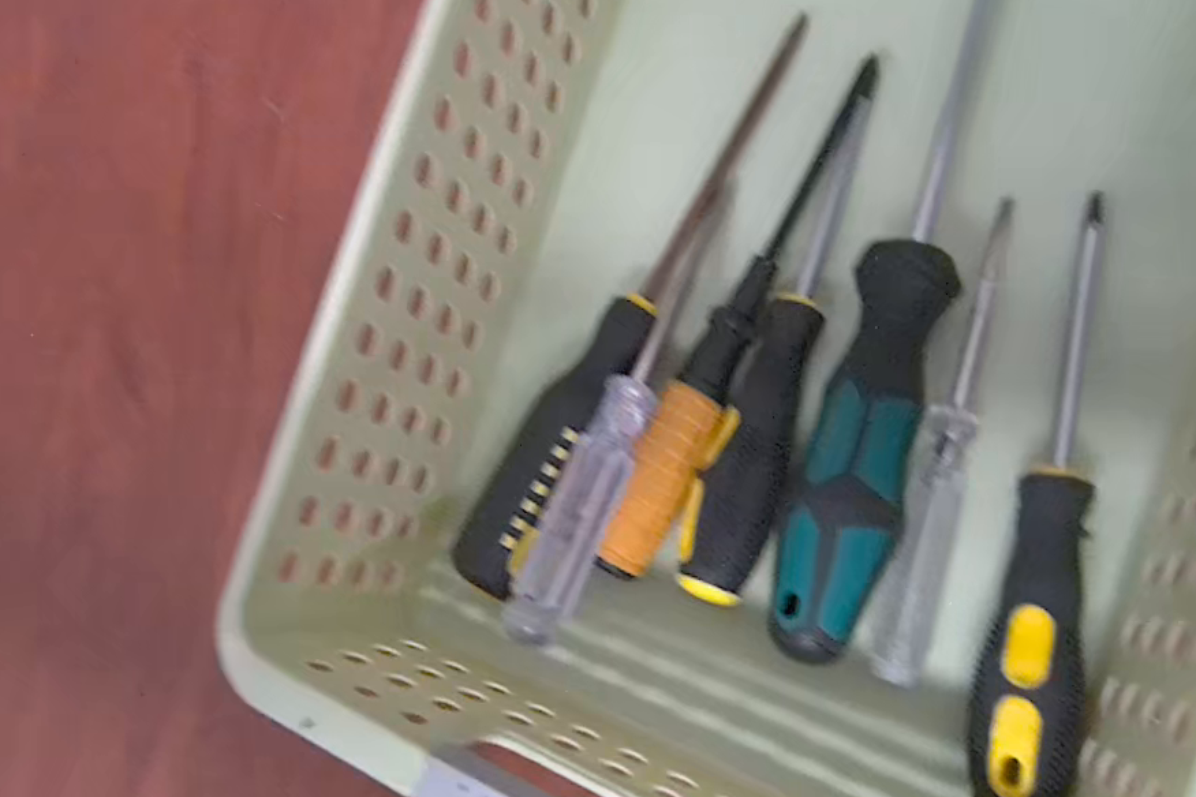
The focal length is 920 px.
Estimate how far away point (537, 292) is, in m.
0.30
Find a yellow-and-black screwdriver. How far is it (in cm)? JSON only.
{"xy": [1026, 698], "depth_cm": 22.2}
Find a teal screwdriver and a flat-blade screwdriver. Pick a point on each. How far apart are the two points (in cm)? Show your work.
Teal screwdriver: at (844, 515), depth ≈ 23.7 cm
Flat-blade screwdriver: at (908, 606), depth ≈ 24.7 cm
Difference in the image plane ≈ 3.1 cm
Depth difference = 24.7 - 23.7 = 1.0 cm
Distance = sqrt(difference in the image plane^2 + depth difference^2) = sqrt(3.1^2 + 1.0^2) = 3.3 cm
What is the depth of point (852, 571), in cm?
23.7
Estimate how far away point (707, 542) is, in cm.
25.5
